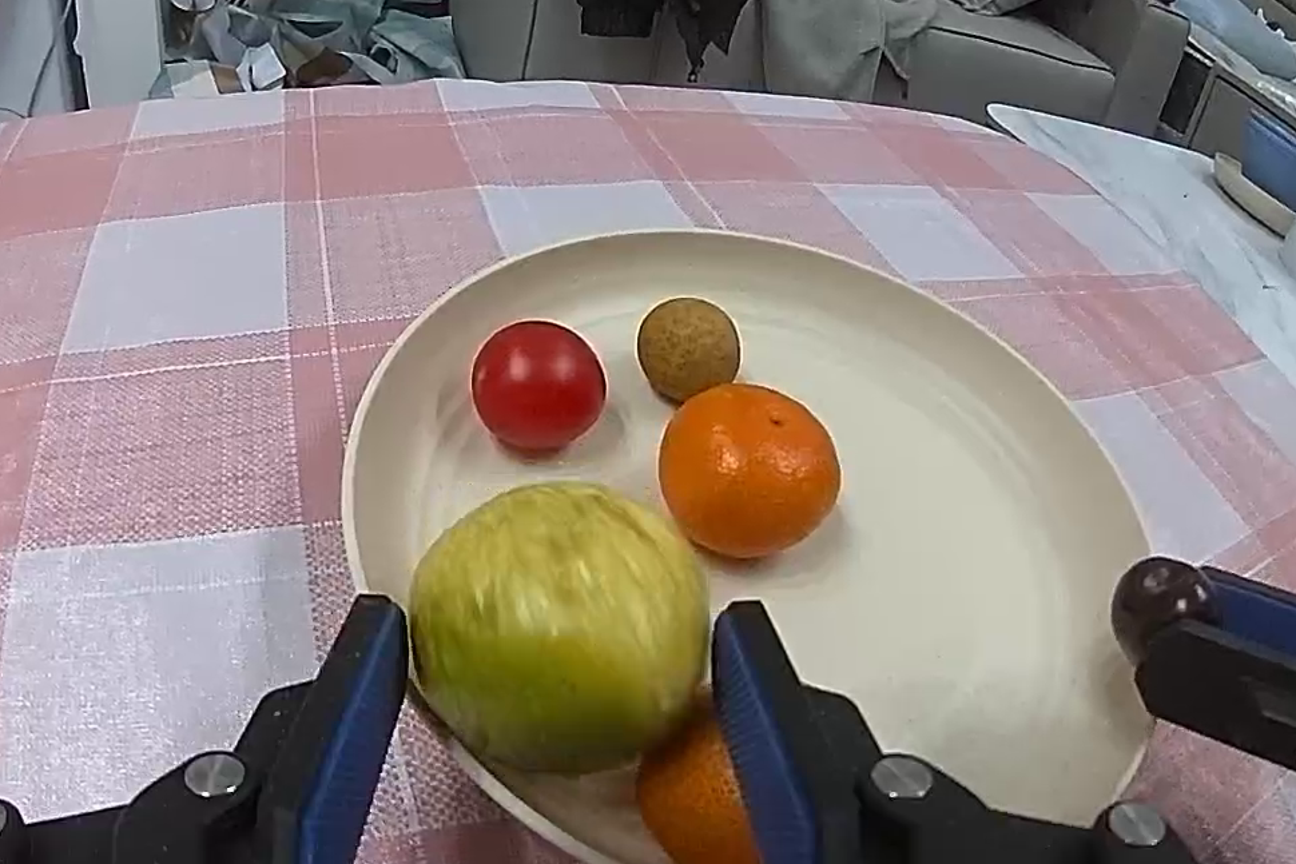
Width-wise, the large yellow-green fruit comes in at 43 millimeters.
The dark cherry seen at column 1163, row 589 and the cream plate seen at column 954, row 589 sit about 64 millimeters from each other.
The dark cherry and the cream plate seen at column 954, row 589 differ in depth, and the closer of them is the dark cherry.
